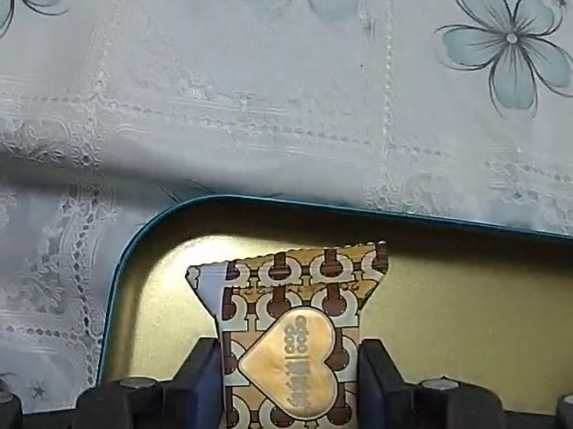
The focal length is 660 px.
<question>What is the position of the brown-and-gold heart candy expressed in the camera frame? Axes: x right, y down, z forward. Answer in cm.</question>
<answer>[-0.2, 3.9, 14.5]</answer>
